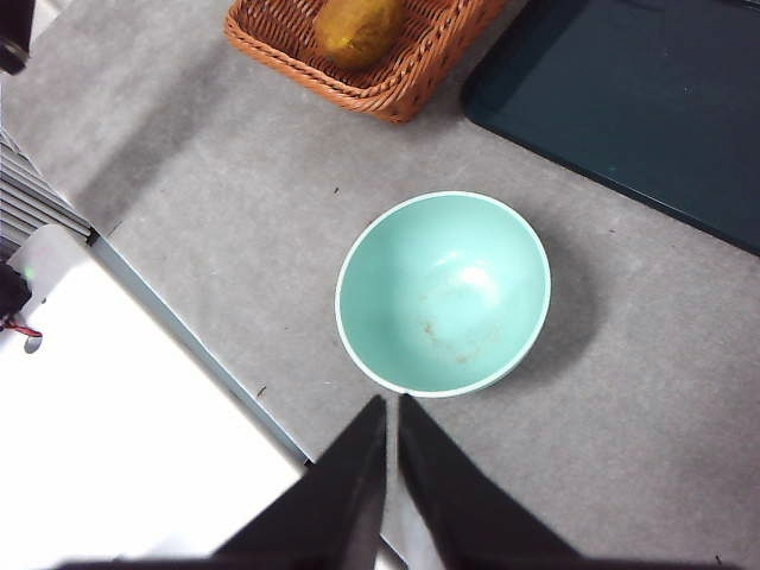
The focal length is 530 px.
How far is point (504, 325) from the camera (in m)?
0.32
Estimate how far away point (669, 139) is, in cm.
33.5
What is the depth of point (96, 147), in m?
0.52
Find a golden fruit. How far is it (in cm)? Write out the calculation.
Pixel: (356, 27)
Opposite edges: (315, 35), (398, 35)
Apparent size = 398 − 315 = 83 px
Actual size ≈ 6.4 cm
Distance = focal length × actual size / apparent size = 530 × 6.4 / 83 = 40.9 cm
